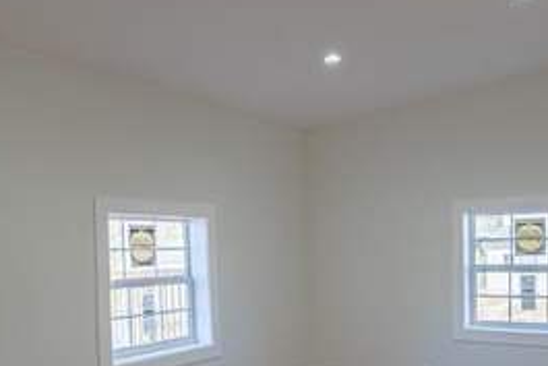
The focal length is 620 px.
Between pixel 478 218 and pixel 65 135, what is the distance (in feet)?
10.5

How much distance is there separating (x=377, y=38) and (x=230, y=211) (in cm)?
188

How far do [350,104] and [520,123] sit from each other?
1.37 meters

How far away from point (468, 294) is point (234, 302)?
6.35ft

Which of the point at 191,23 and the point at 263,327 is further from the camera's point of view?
the point at 263,327

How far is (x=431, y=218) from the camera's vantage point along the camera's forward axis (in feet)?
17.0

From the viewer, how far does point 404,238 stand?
17.4 ft

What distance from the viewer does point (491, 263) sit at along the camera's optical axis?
4.91 meters

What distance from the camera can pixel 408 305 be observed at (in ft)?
17.1

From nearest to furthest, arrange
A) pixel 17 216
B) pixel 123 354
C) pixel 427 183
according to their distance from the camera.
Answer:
pixel 17 216 → pixel 123 354 → pixel 427 183

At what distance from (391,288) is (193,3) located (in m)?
3.06

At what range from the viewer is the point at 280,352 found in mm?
5479

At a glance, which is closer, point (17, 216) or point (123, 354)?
point (17, 216)

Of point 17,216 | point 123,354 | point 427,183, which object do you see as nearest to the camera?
point 17,216

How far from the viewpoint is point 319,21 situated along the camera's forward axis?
12.0 feet

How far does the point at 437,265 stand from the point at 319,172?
148cm

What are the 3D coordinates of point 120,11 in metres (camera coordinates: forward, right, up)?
(3.38, -0.77, 0.84)

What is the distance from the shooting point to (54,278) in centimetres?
371

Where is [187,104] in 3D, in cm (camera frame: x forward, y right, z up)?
(480, -63, 55)

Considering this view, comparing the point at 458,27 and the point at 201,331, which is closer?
the point at 458,27

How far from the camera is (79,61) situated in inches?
156

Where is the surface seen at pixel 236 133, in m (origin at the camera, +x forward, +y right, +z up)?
(5.24, -0.29, 0.38)

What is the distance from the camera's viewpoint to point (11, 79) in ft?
12.0
